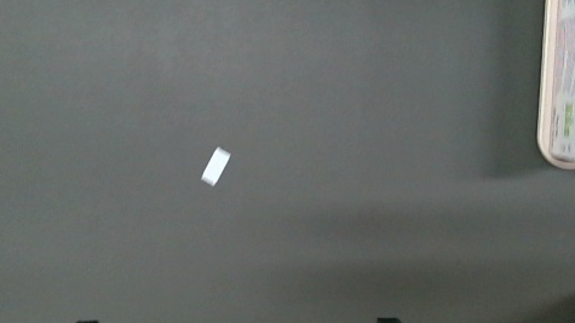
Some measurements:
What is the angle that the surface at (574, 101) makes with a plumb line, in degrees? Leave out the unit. 1
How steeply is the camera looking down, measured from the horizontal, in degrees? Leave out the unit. 83
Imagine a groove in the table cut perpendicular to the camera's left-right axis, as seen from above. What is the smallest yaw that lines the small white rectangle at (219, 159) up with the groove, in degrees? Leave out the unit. 25
